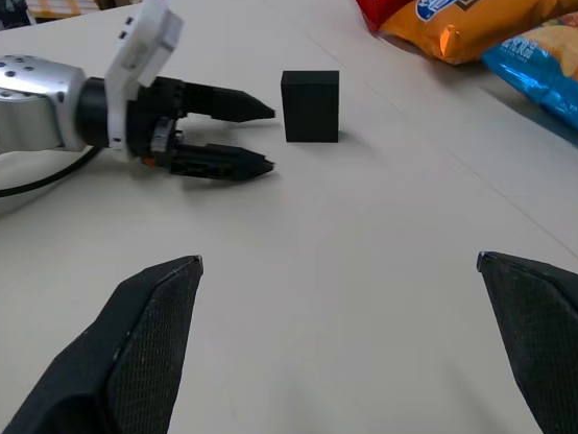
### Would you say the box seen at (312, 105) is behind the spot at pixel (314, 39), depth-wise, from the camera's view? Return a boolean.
False

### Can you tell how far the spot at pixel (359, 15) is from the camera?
About 55.2 centimetres

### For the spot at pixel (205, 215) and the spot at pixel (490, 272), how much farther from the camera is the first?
About 20.0 centimetres

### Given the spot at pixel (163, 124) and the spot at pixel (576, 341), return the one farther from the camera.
The spot at pixel (163, 124)

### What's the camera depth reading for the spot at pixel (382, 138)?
About 35.2 centimetres

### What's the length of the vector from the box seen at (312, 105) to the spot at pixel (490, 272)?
About 24.8 centimetres

